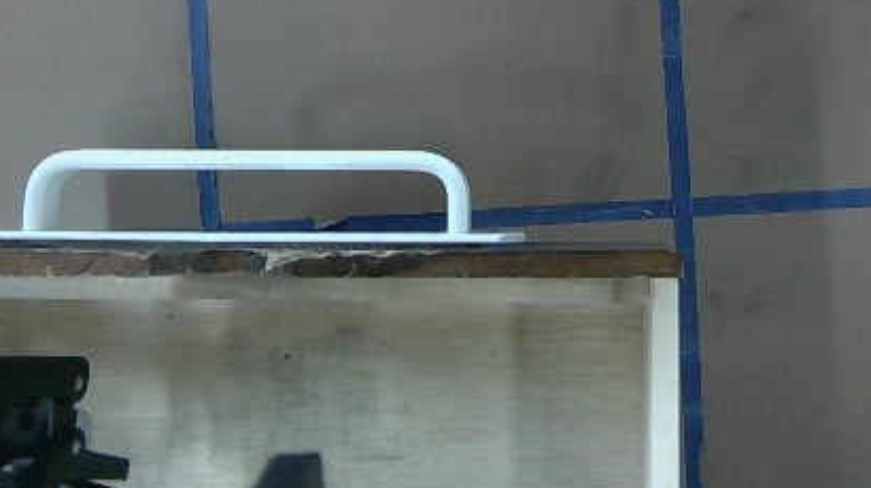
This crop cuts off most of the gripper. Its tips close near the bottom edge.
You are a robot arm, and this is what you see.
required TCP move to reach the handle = 7.8 inches to the left, then 0.6 inches up, then 8.5 inches forward.
